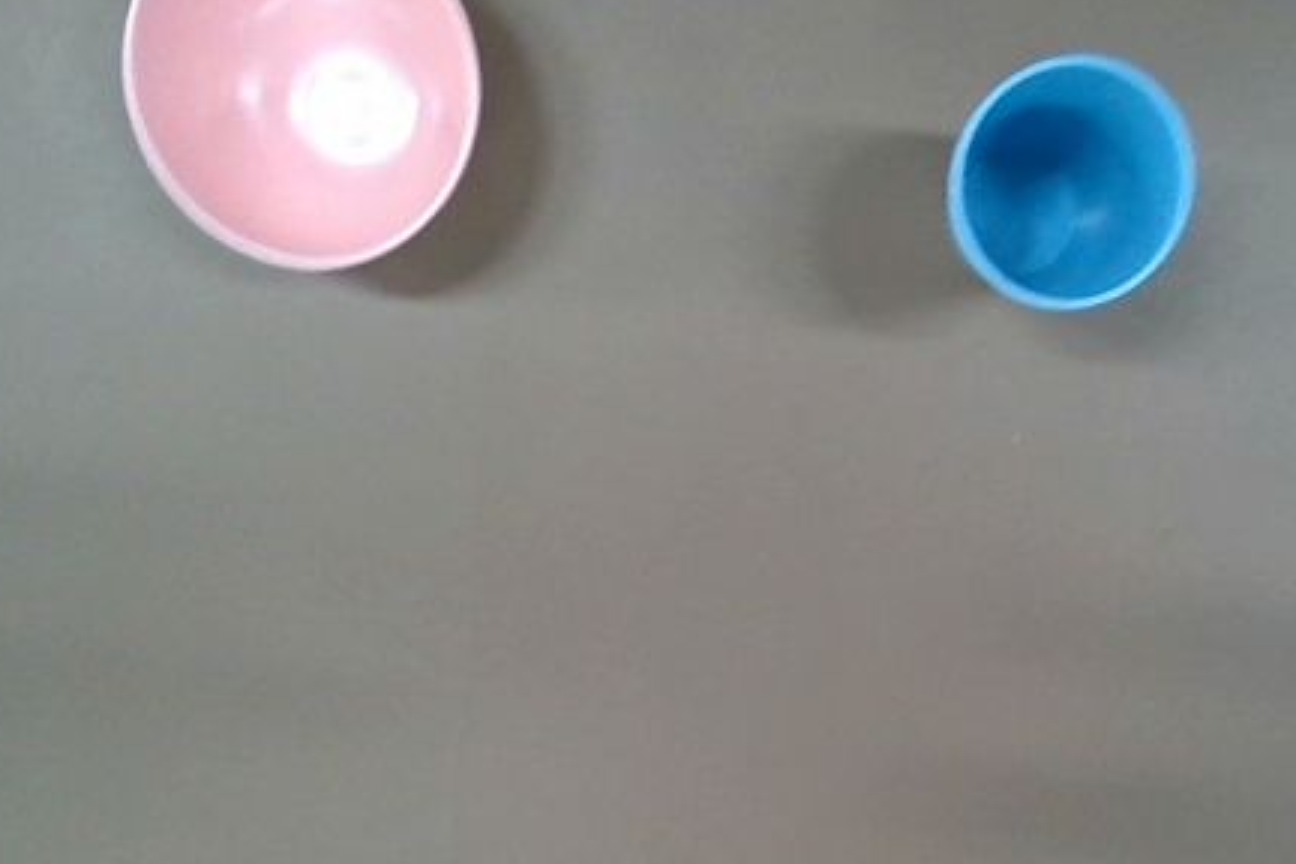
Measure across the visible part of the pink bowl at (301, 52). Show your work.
Physical span ≈ 13.6 cm
Edge pixels: (124, 76), (478, 76)
Span in the image = 478 - 124 = 354 px
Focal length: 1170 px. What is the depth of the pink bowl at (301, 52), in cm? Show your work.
Depth = focal length · physical span / span in the image = 1170 · 13.6 / 354 = 44.9 cm
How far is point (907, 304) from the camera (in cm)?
51.7
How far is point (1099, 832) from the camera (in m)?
0.57
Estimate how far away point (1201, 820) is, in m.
0.57
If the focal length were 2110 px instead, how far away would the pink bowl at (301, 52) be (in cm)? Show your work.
Depth = focal length · physical span / span in the image = 2110 · 13.6 / 354 = 81.1 cm
